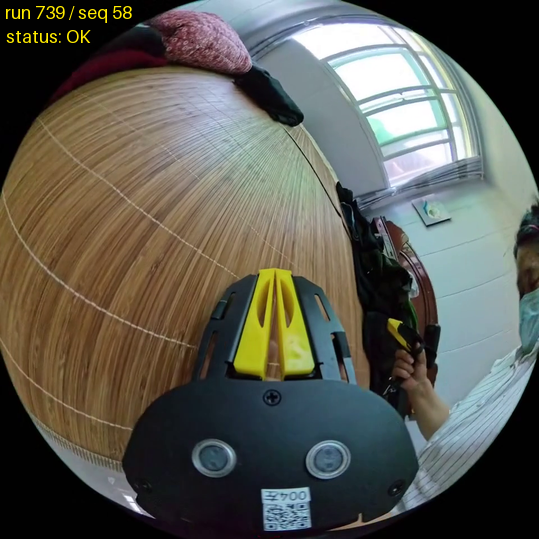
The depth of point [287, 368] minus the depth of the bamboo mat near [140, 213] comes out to -1.1 inches.
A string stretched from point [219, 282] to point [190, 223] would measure 2.2 inches.
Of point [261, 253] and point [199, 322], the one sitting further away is point [261, 253].
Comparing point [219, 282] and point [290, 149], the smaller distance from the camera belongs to point [219, 282].
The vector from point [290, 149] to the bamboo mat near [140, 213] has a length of 20.2 inches.
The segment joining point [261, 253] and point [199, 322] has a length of 4.2 inches.
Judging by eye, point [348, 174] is 70.3 inches from the camera.
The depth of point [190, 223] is 4.8 inches.
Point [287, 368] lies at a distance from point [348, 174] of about 97.8 inches.
